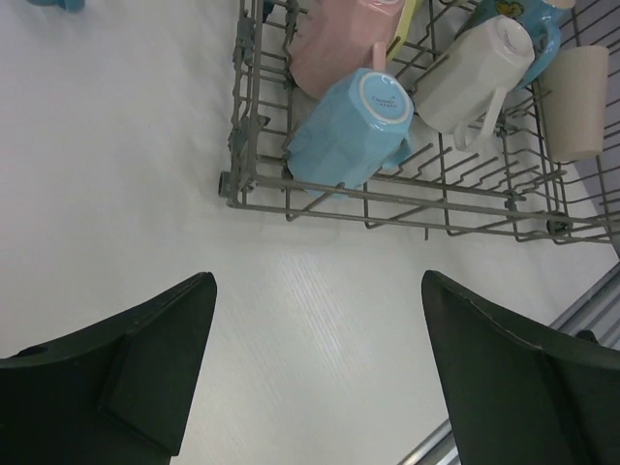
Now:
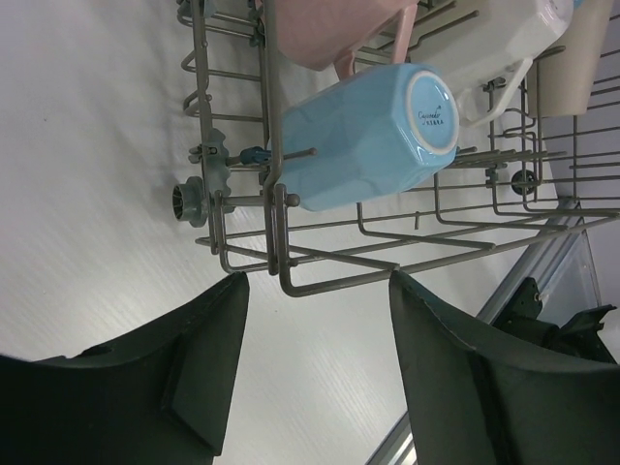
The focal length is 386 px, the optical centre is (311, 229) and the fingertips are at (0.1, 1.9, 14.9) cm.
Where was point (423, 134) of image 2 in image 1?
[377, 110]
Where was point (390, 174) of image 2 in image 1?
[356, 140]
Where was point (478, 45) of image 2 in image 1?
[457, 81]
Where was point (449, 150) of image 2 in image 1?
[401, 121]
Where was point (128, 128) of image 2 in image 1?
[197, 139]
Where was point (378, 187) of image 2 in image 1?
[349, 154]
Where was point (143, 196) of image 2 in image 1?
[200, 183]
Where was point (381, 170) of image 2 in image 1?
[348, 138]
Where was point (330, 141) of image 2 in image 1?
[316, 126]
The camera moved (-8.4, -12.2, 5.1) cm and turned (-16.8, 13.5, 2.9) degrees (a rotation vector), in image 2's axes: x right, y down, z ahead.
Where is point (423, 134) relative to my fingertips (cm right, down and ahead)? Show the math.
Match in image 1: (377, 110)
Lens distortion: small
With the camera's turn undone = (377, 110) rotated by (16.8, -13.5, -2.9) degrees = (278, -30)
Shift in y = -30 - 134 = -164 px
Pixels from centre = -30 - 229 = -259 px
Depth = (focal length · move down - pixels from centre · move ahead) / shift = (386 · (-12.2) - (-259) · 5.1) / (-164) = (-4709.2 - (-1320.9)) / (-164) = -3388.3 / (-164) = 20.7 cm
Right of the camera = (x - centre x) · depth / focal length = (423 - 311) · 20.7 / 386 = 6.0 cm
Down from the camera = (y - centre y) · depth / focal length = (134 - 229) · 20.7 / 386 = -5.1 cm
Offset = (right, down, depth) - fingertips = (6.0, -5.1, 20.7) - (0.1, 1.9, 14.9) = (5.9, -7.0, 5.8) cm
Between the fingers? no
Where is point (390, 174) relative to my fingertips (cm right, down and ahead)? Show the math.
Match in image 1: (356, 140)
Lens distortion: small
With the camera's turn undone = (356, 140) rotated by (16.8, -13.5, -2.9) degrees = (256, 7)
Shift in y = 7 - 174 = -167 px
Pixels from centre = 7 - 229 = -222 px
Depth = (focal length · move down - pixels from centre · move ahead) / shift = (386 · (-12.2) - (-222) · 5.1) / (-167) = (-4709.2 - (-1132.2)) / (-167) = -3577 / (-167) = 21.4 cm
Right of the camera = (x - centre x) · depth / focal length = (390 - 311) · 21.4 / 386 = 4.4 cm
Down from the camera = (y - centre y) · depth / focal length = (174 - 229) · 21.4 / 386 = -3.0 cm
Offset = (right, down, depth) - fingertips = (4.4, -3.0, 21.4) - (0.1, 1.9, 14.9) = (4.3, -4.9, 6.5) cm
Between the fingers? no
